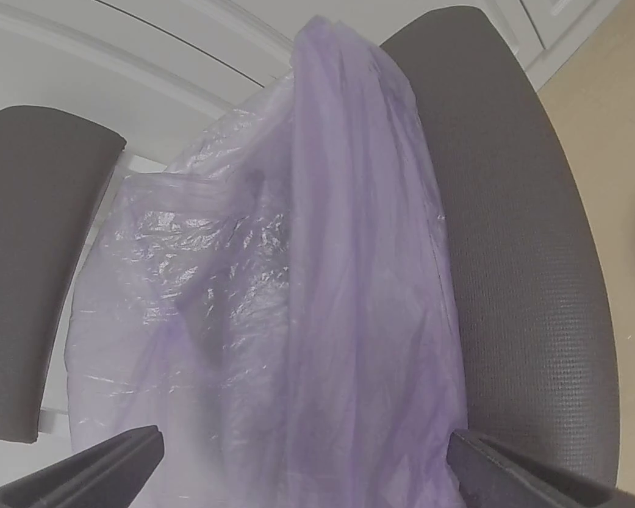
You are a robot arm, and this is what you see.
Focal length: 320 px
<question>Depth ordering question: the surface at (217, 143) in front of the surface at (585, 259) relative to the camera?</question>
<answer>No</answer>
<question>Do you think the surface at (512, 212) or the surface at (527, 374) is closer to the camera?</question>
<answer>surface at (527, 374)</answer>
<question>From this vantage point, how far off is the surface at (265, 32)? In millimeters, please.</question>
<answer>377</answer>
<question>Can you tell how far the surface at (449, 127) is from the camera? In millimeters, please.</question>
<answer>165</answer>
<question>From where this photo was taken, how far away is the surface at (566, 444)? In millimeters, please.</question>
<answer>81</answer>
<question>How far apart are the surface at (265, 32) and the surface at (217, 143) in real space, point to point? In millimeters, please.</question>
<answer>240</answer>
